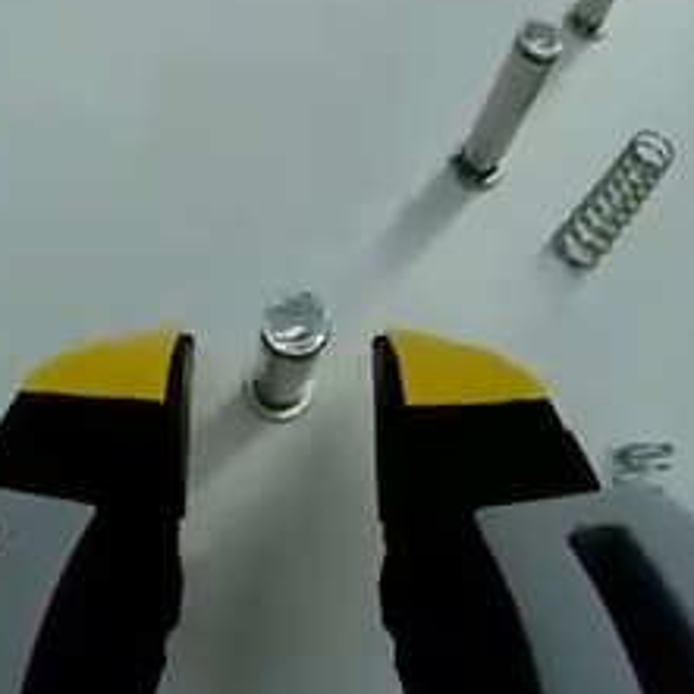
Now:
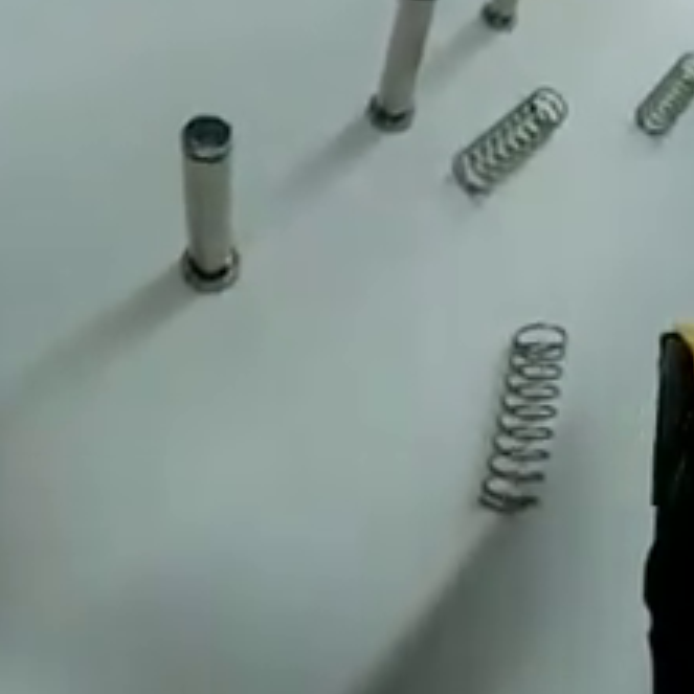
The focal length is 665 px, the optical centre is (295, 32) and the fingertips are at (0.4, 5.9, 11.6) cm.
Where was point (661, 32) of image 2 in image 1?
out of view
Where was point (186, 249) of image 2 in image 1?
[252, 374]
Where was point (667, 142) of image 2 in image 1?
out of view
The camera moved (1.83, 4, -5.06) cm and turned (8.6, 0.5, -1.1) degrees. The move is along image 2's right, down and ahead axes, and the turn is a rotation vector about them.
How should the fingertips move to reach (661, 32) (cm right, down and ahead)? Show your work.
Match in image 1: out of view, so can't triangulate
Depth ~ 28.8 cm
Right of the camera ~ 17.8 cm
Down from the camera ~ 0.0 cm
From the fingertips = (right, down, depth) - fingertips = (17.8, 0.0, 28.8) - (0.4, 5.9, 11.6) = (17.4, -5.9, 17.2) cm
Between the fingers? no
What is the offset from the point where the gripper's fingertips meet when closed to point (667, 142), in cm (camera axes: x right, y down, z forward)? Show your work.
Match in image 1: out of view, so can't triangulate
Depth ~ 23.2 cm
Right of the camera ~ 14.8 cm
Down from the camera ~ 4.4 cm
From the fingertips = (right, down, depth) - fingertips = (14.8, 4.4, 23.2) - (0.4, 5.9, 11.6) = (14.4, -1.5, 11.6) cm
Between the fingers? no
